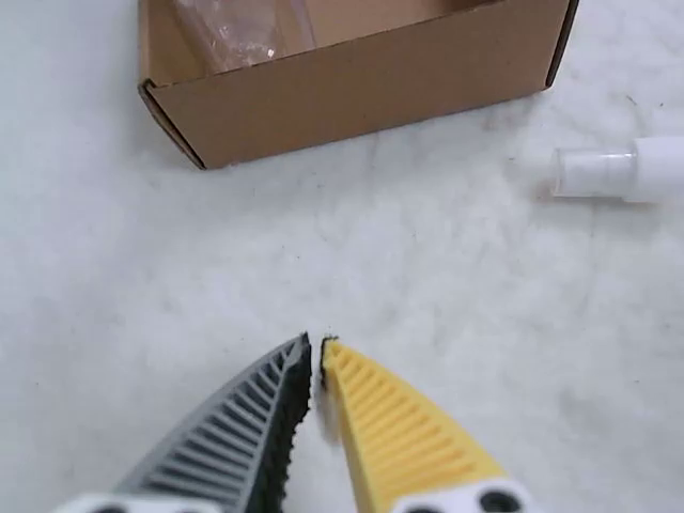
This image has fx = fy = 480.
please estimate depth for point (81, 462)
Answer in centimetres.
17.4 cm.
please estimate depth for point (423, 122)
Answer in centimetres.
21.1 cm.
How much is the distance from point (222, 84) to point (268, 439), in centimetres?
13.0 cm.
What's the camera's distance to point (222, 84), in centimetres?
17.5 cm.
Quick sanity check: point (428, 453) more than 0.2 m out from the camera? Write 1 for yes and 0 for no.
0
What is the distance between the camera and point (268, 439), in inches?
3.7 in.
